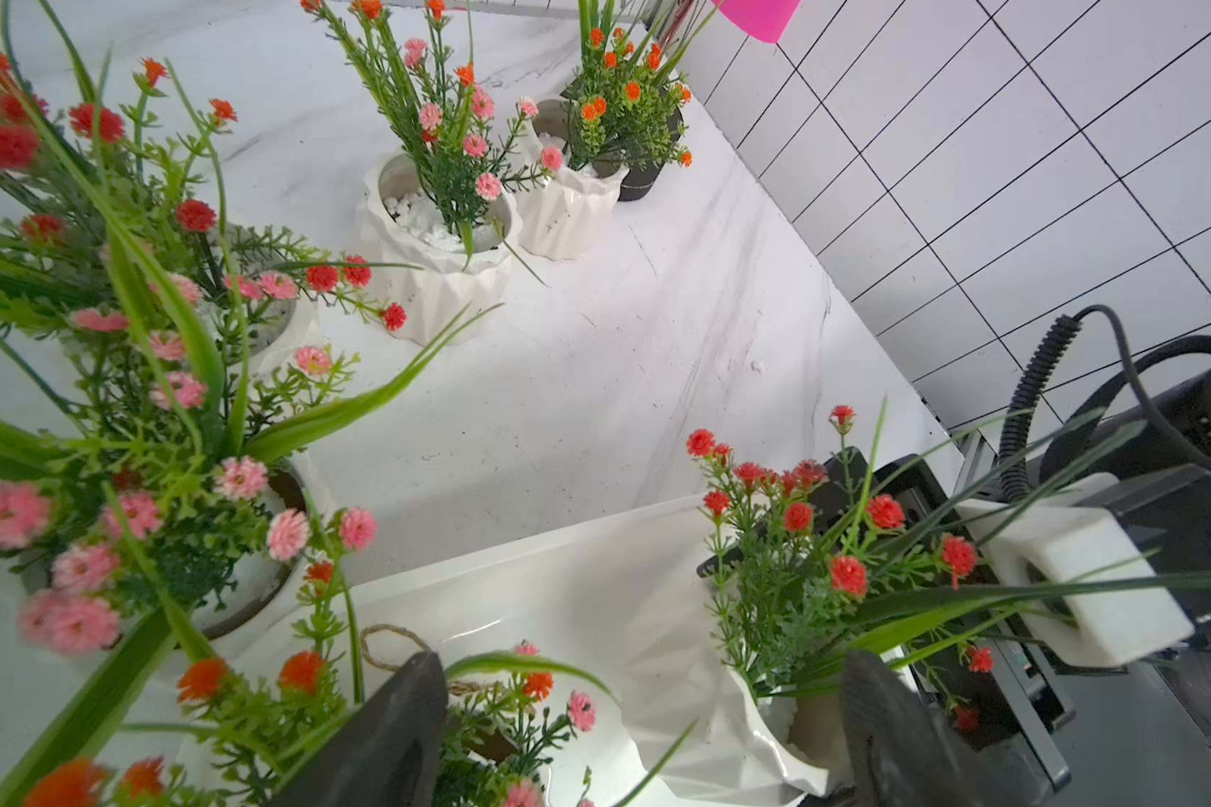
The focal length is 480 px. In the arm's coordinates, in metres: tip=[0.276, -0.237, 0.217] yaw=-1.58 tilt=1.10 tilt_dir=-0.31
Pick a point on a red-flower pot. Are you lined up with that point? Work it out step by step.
Red-flower pot: at (704, 755)
Spot straight below the gripper: (436, 699)
Gap right in the image: about 0.082 m
Gap up in the image: about -0.019 m
Image right, in the arm's axes = (cos(yaw), sin(yaw)) = (cos(-1.58), sin(-1.58)) = (-0.009, -1.000)
Image up, in the arm's axes = (-sin(yaw), cos(yaw)) = (1.000, -0.009)
Move = gap right * image right + gap up * image up = 0.082 * (-0.009, -1.000) + (-0.019) * (1.000, -0.009) = (-0.020, -0.082) m
Target = tip + move = (0.276, -0.237) + (-0.020, -0.082) = (0.256, -0.319) m
Distance to move = sqrt((-0.020)^2 + (-0.082)^2) = 0.084 m
Lined up (within 0.02 m)? 0.084 >= 0.02, so no
